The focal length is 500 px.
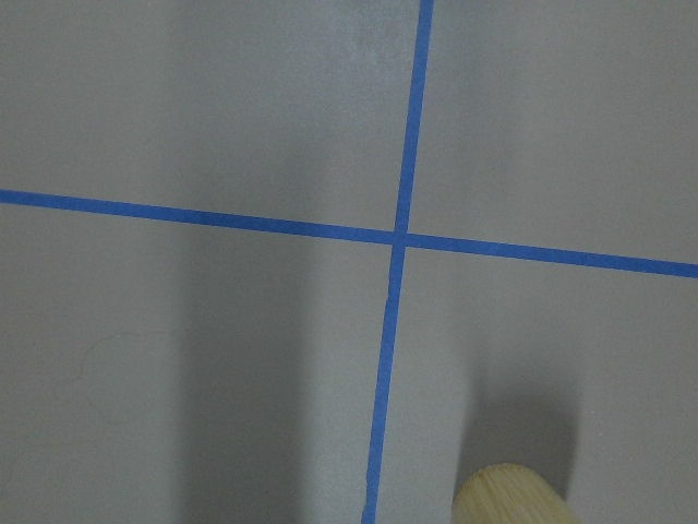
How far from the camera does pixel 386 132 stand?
1.231ft

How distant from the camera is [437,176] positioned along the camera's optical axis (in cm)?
37.5

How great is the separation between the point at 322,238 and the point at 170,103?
0.153m

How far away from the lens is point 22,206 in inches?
15.02

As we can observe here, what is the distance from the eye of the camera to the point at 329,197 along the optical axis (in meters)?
0.376

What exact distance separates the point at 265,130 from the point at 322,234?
0.290 feet

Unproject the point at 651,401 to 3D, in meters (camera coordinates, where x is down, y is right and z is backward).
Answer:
(0.104, 0.222, -0.371)

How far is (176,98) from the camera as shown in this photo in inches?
14.92

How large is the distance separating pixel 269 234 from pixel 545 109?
0.224 metres

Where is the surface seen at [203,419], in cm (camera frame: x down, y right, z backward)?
(12.0, -11.0, -37.8)

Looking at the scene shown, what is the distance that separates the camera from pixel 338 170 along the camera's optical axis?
14.81 inches

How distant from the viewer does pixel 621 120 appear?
371 mm

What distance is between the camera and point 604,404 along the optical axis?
14.64 inches

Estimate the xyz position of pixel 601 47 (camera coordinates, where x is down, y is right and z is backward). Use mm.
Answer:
(-157, 186, -372)

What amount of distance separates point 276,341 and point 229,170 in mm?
132

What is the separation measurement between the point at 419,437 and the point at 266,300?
0.500ft

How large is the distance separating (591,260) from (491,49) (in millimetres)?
173

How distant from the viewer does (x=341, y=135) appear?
376mm
